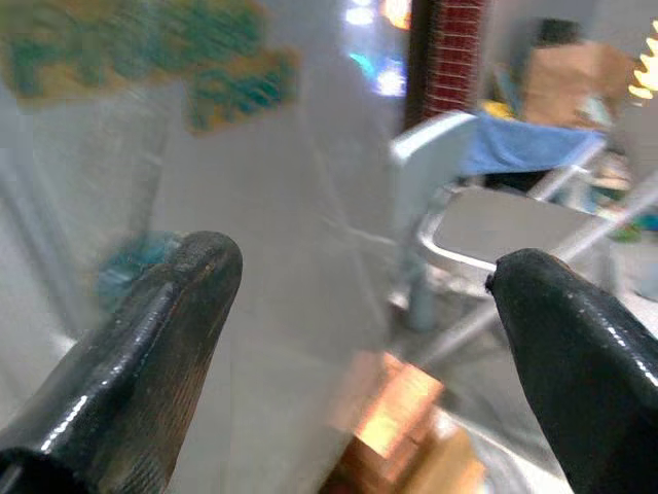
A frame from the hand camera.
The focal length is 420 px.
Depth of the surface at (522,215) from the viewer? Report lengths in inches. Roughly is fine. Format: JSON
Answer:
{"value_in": 37}
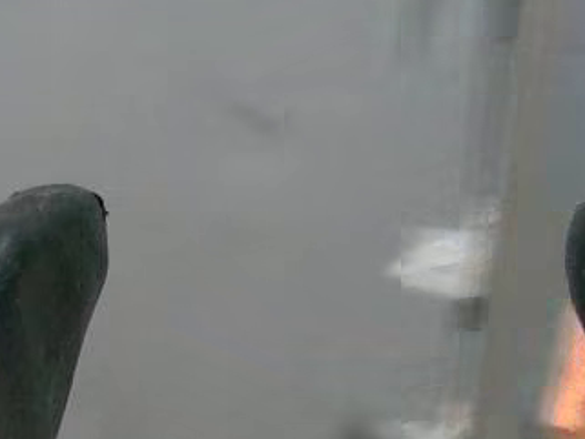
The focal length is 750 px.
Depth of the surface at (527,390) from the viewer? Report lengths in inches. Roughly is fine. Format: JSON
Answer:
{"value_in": 14}
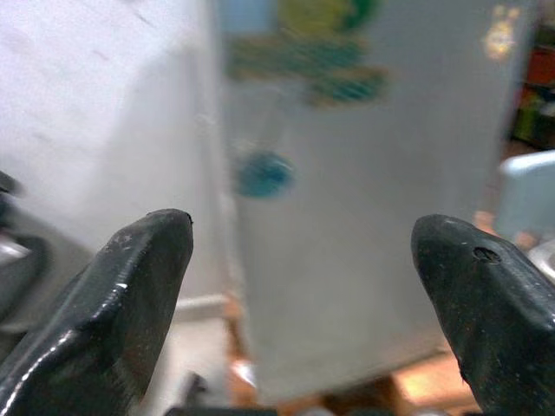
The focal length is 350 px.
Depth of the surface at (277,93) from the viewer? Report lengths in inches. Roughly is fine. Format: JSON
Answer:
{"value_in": 17}
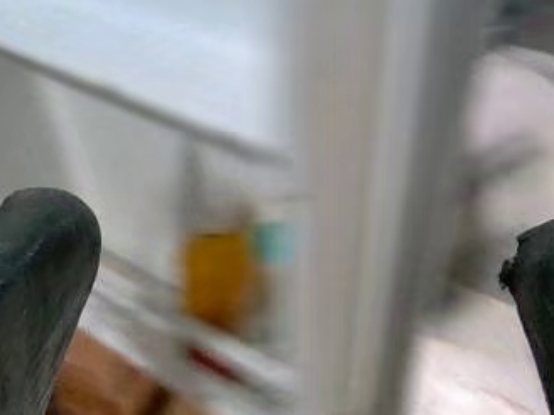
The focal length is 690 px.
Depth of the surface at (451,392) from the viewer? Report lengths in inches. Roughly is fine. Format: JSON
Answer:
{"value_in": 37}
